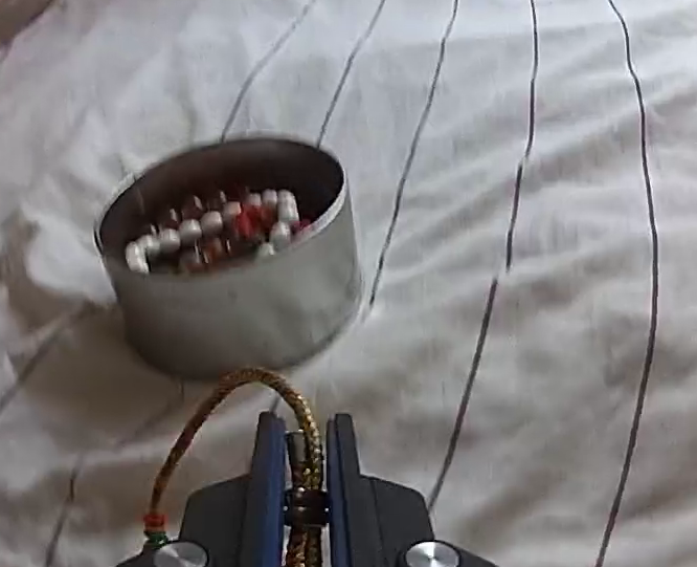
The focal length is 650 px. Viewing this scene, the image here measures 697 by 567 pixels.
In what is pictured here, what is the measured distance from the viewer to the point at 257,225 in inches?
9.78

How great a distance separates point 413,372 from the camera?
19.7cm

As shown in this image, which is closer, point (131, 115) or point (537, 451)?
point (537, 451)

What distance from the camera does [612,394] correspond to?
0.590 feet

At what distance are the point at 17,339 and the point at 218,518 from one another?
7.59 inches

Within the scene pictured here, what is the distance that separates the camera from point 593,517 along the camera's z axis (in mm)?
163

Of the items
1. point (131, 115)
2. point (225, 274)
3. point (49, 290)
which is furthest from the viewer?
point (131, 115)

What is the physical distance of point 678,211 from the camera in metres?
0.221

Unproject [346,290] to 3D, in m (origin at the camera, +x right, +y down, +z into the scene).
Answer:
(-0.001, 0.003, 0.235)

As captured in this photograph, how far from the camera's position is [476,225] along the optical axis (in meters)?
0.248

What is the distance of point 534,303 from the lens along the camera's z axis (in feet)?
0.669

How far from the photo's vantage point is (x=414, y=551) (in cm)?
7.5

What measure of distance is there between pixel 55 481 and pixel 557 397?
0.532 ft

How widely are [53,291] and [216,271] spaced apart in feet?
0.279

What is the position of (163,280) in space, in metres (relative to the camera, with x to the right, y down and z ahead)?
(-0.059, -0.001, 0.201)

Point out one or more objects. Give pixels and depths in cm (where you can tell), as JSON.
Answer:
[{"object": "tin", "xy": [241, 299], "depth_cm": 20.5}, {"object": "brown-gold braided cord bracelet", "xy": [304, 508]}]

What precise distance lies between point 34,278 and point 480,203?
186 mm

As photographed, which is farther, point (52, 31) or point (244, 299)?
point (52, 31)
